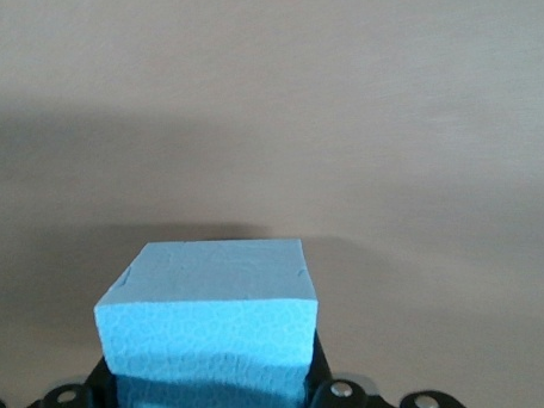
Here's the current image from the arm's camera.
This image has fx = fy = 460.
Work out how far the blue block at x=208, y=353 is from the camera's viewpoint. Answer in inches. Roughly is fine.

5 inches

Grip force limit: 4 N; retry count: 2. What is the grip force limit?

4 N

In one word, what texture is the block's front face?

Pebbled

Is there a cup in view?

No, there is no cup in view.

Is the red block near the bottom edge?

Yes, but it's blue, not red.

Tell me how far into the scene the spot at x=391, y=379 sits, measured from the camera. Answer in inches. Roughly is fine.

9 inches

